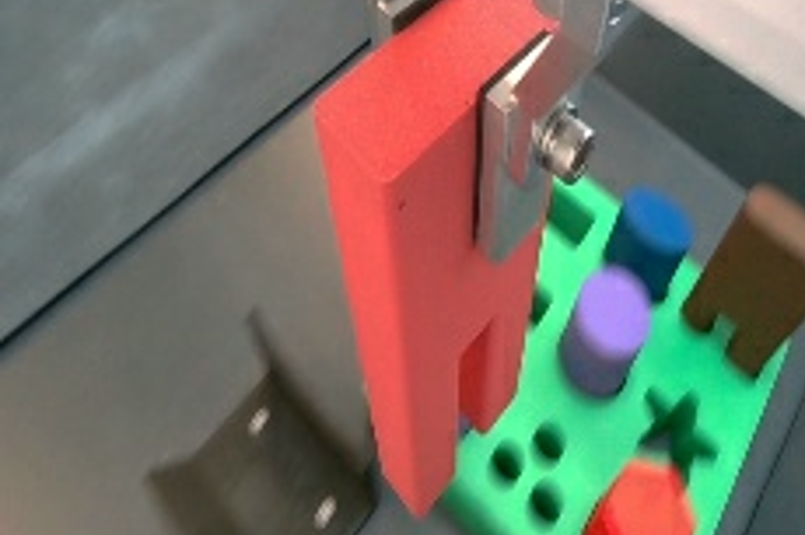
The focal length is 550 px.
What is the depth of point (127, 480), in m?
0.403
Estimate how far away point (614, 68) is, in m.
0.583
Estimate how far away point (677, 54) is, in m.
0.535
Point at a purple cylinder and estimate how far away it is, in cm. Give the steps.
Position in the image: (607, 326)
Edges: (573, 319), (638, 345)
Size in the image = sqrt((638 - 573)^2 + (345 - 319)^2) = 70 px
Real size: about 4.3 cm
Depth = focal length * real size / size in the image = 550 * 4.3 / 70 = 33.8 cm
